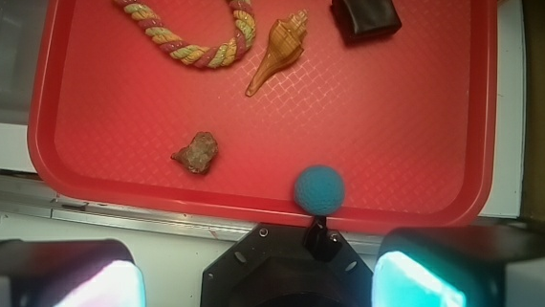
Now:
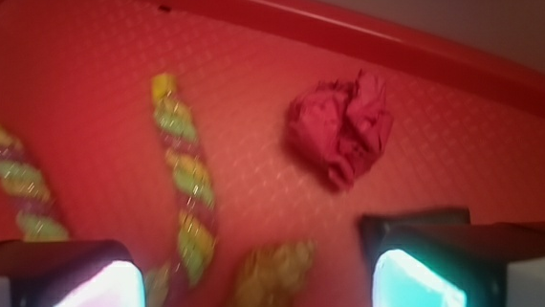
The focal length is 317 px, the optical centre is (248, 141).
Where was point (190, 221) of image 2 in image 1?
[241, 13]
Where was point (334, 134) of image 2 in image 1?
out of view
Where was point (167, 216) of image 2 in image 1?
[226, 20]
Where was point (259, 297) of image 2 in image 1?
[283, 33]
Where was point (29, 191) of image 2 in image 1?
[150, 16]
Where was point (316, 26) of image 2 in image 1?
out of view
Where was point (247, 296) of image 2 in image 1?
[277, 34]
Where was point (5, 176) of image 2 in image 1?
[135, 11]
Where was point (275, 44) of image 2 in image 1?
out of view
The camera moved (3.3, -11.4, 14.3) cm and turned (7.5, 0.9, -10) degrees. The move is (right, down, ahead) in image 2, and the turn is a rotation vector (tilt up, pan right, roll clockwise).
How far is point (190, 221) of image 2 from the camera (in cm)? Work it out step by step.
In image 1: (241, 13)
Lens distortion: small
Without the rotation = (241, 13) rotated by (-7.5, -0.9, 10) degrees = (254, 59)
Disparity in y = 59 - 221 = -162 px
Pixels from centre = 59 - 141 = -82 px
Depth = (focal length * move down - pixels from centre * move ahead) / disparity = (317 * (-11.4) - (-82) * 14.3) / (-162) = (-3613.8 - (-1172.6)) / (-162) = -2441.2 / (-162) = 15.1 cm
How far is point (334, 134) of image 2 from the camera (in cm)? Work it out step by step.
In image 1: out of view, so can't triangulate
Estimated depth: about 14.1 cm
